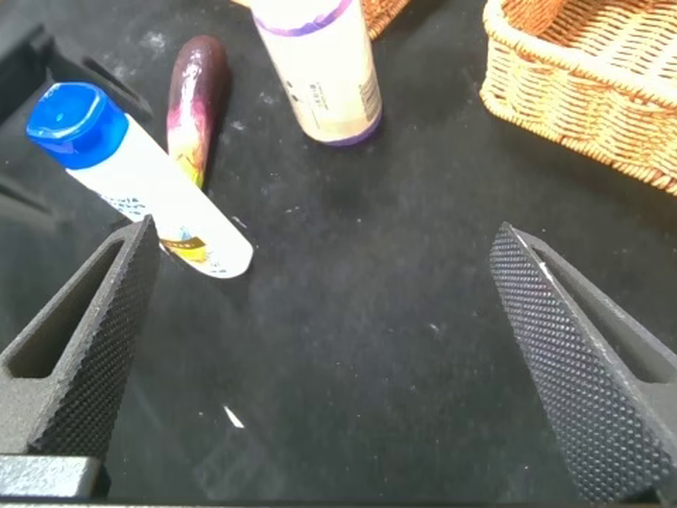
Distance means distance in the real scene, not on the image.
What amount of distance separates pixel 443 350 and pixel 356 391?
56mm

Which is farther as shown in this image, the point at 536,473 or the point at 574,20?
the point at 574,20

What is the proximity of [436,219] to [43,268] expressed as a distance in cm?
33.2

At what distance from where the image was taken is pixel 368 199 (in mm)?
326

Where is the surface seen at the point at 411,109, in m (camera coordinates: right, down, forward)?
(0.053, -0.108, 0.349)

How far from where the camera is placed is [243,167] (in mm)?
367

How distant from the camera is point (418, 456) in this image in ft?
0.83

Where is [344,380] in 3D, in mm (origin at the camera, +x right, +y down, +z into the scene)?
(3, 76, 279)

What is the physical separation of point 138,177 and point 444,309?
0.19m

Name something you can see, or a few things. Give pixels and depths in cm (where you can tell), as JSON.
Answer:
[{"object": "purple eggplant", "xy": [195, 98], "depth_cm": 36.7}, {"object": "purple lid", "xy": [296, 16]}]

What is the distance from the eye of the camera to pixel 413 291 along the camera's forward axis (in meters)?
0.29

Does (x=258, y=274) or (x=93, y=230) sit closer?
(x=258, y=274)

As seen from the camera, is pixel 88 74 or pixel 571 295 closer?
pixel 571 295

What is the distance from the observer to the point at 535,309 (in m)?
0.10

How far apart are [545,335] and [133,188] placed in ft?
0.65

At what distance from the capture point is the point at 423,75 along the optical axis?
0.36 meters

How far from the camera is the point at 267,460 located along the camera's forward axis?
0.884ft

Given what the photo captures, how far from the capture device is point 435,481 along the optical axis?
0.25m
